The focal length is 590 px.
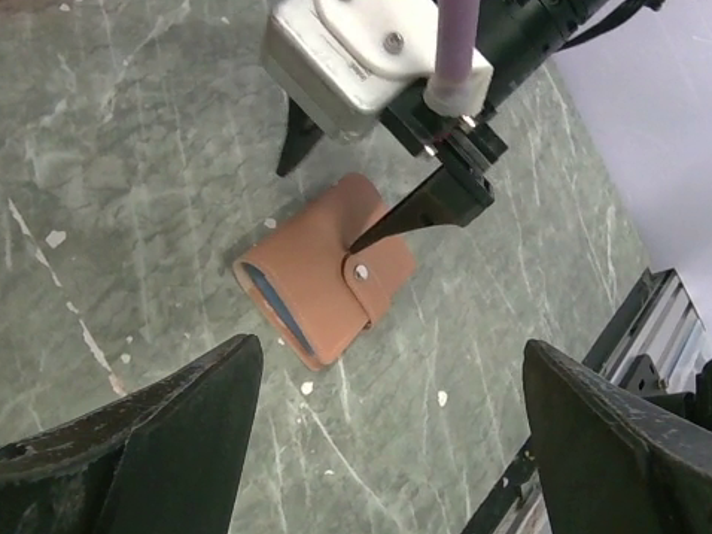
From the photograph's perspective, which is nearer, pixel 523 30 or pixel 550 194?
pixel 523 30

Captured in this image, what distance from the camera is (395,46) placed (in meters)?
0.174

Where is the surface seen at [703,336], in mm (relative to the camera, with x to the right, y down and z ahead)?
(446, 89, 714)

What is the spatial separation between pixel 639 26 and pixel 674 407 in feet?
1.389

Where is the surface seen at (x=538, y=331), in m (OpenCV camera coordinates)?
(0.153, 0.054, 0.478)

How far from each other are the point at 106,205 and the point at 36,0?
0.105 meters

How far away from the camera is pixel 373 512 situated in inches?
12.64

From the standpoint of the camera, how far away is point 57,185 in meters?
0.270

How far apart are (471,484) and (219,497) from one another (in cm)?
28.5

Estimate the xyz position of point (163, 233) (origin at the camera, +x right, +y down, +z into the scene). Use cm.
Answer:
(-9.4, -1.6, 29.4)

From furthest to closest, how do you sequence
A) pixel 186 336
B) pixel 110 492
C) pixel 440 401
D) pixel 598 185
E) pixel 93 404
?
pixel 598 185
pixel 440 401
pixel 186 336
pixel 93 404
pixel 110 492

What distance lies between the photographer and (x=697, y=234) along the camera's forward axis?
2.241 ft

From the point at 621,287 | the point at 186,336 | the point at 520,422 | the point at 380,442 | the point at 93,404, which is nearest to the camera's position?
the point at 93,404

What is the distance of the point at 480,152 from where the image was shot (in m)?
0.226

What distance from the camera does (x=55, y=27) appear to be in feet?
0.959

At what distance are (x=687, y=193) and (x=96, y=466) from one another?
741mm

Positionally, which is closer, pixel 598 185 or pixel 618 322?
pixel 618 322

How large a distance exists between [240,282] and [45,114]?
11.8 cm

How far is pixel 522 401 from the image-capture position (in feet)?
1.424

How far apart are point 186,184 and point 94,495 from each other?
25.0 cm

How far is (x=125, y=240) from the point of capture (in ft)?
0.923

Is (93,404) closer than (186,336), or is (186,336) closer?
(93,404)

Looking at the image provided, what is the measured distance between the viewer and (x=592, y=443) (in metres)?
0.101
